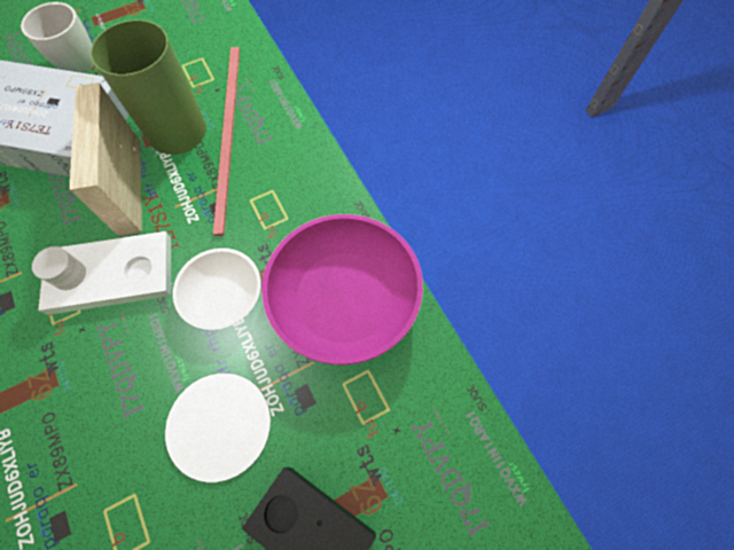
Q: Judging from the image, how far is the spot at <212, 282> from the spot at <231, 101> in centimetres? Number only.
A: 24.4
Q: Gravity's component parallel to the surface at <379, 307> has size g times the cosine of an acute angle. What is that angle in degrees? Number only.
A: 90
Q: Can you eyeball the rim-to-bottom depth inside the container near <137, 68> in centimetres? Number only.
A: 11.9
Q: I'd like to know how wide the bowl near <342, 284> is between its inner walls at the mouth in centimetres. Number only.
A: 14.5
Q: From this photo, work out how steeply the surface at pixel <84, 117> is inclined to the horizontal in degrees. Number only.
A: 0
